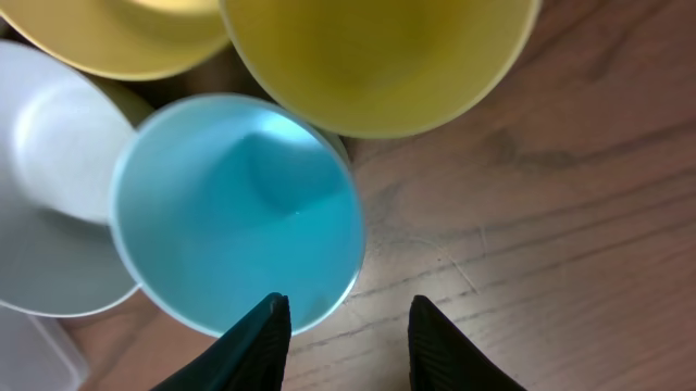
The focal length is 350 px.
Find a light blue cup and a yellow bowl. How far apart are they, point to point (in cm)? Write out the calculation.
Light blue cup: pixel (237, 224), depth ~ 15.9 cm
Yellow bowl: pixel (377, 65), depth ~ 16.3 cm
Gap in the image plane ~ 9.7 cm
Depth gap = 16.3 - 15.9 = 0.4 cm
Total distance = sqrt(gap in the image plane**2 + depth gap**2) = sqrt(9.7**2 + 0.4**2) = 9.7 cm
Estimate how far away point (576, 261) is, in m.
0.187
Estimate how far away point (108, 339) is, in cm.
22.4
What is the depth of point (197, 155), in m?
0.130
